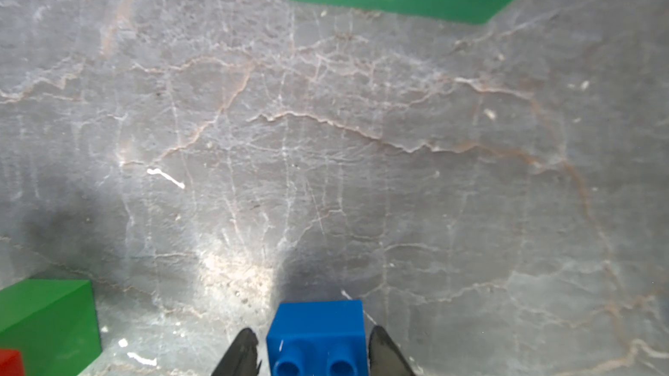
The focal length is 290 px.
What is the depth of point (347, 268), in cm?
10.6
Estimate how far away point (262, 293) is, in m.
0.111
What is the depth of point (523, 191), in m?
0.095
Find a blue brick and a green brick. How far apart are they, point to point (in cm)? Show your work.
Blue brick: pixel (316, 339), depth ≈ 8.8 cm
Green brick: pixel (38, 317), depth ≈ 9.9 cm
Gap in the image plane ≈ 9.5 cm
Depth gap = 9.9 - 8.8 = 1.1 cm
Straight-line distance = √(gap in the image plane² + depth gap²) = √(9.5² + 1.1²) = 9.6 cm
